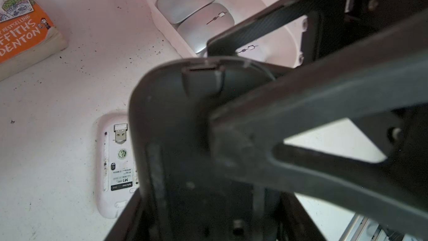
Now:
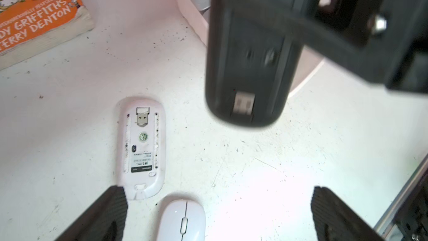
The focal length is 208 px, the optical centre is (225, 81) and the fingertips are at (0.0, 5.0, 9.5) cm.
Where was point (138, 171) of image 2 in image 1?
[118, 189]
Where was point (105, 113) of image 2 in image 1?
[82, 132]
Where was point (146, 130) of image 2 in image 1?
[125, 146]
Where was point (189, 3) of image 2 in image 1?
[163, 18]
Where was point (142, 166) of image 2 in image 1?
[122, 183]
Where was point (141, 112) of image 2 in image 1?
[118, 129]
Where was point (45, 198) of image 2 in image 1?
[21, 226]
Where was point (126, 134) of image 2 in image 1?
[104, 153]
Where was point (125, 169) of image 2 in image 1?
[105, 188]
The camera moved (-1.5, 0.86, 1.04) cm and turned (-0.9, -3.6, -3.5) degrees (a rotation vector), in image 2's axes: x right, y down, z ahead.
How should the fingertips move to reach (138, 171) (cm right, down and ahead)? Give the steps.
In image 1: (118, 189)
Lens distortion: small
With the camera's turn undone = (118, 189) rotated by (0.9, 3.6, 3.5) degrees = (129, 176)
Parallax in x = 129 − 138 = -9 px, too small to triangulate
Estimated depth ≈ 24.7 cm
Right of the camera ≈ -10.4 cm
Down from the camera ≈ 10.1 cm
From the fingertips = (right, down, depth) − fingertips = (-10.4, 10.1, 24.7) − (0.0, 5.0, 9.5) = (-10.4, 5.1, 15.2) cm
Between the fingers? no
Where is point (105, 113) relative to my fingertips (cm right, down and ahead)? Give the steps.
In image 1: (82, 132)
Lens distortion: small
With the camera's turn undone = (82, 132) rotated by (0.9, 3.6, 3.5) degrees = (98, 119)
Parallax in x = 98 − 105 = -7 px, too small to triangulate
Estimated depth ≈ 27.5 cm
Right of the camera ≈ -15.9 cm
Down from the camera ≈ 4.0 cm
From the fingertips = (right, down, depth) − fingertips = (-15.9, 4.0, 27.5) − (0.0, 5.0, 9.5) = (-15.9, -1.0, 18.0) cm
Between the fingers? no
